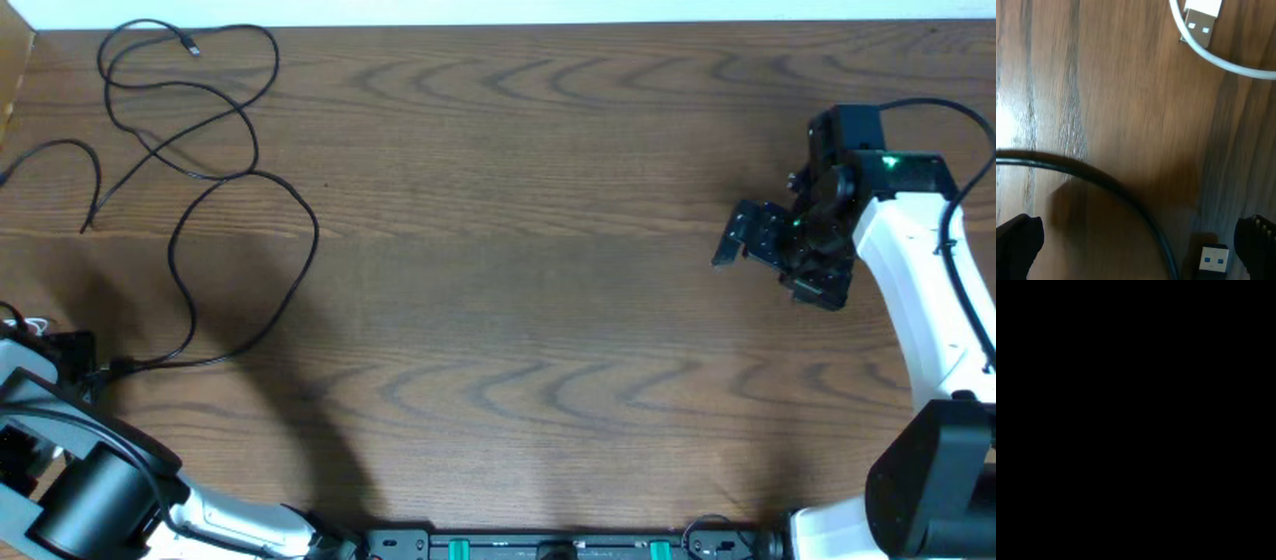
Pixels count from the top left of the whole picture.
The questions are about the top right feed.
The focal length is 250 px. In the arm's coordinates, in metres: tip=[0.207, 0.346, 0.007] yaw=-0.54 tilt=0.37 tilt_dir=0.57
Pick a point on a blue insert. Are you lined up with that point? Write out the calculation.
Blue insert: pixel (1207, 260)
Where the gripper would land: (1131, 210)
Error right in the image ≈ 0.036 m
Error up in the image ≈ -0.025 m
Image right, in the arm's axes = (cos(yaw), sin(yaw)) = (cos(-0.54), sin(-0.54)) = (0.858, -0.514)
Image up, in the arm's axes = (-sin(yaw), cos(yaw)) = (0.514, 0.858)
Move = error right × image right + error up × image up = 0.036 × (0.858, -0.514) + (-0.025) × (0.514, 0.858) = (0.018, -0.040) m
New position = tip + move = (0.207, 0.346) + (0.018, -0.040) = (0.225, 0.306) m
Length of the move = √(0.018² + (-0.040)²) = 0.044 m
Lined up (within 0.02 m)? 0.044 ≥ 0.02, so no
